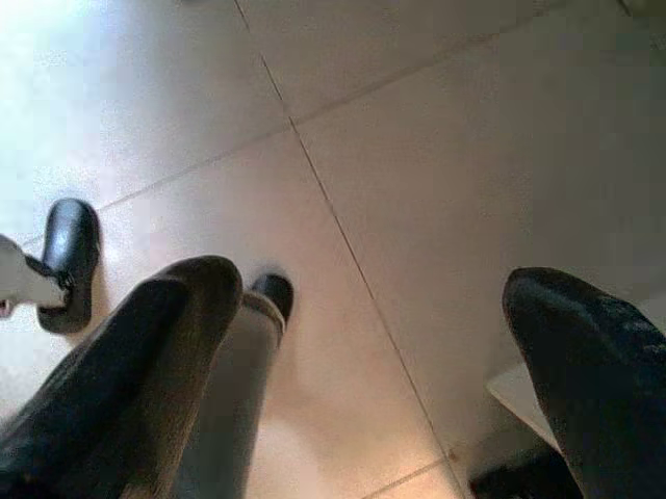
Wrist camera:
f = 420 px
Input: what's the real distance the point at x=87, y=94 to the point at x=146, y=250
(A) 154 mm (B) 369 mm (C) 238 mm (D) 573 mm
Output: (C)
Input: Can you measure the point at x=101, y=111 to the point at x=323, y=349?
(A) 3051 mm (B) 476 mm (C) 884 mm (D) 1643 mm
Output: (B)
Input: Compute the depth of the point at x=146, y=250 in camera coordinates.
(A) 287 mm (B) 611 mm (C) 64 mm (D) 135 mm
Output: (B)
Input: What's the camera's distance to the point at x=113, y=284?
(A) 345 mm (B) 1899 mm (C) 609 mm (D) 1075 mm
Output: (C)
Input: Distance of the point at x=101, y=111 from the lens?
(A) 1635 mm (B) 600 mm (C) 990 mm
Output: (B)
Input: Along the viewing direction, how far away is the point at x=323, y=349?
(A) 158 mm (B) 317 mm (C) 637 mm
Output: (C)
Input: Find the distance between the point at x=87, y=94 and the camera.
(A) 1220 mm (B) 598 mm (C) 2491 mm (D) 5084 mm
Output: (B)
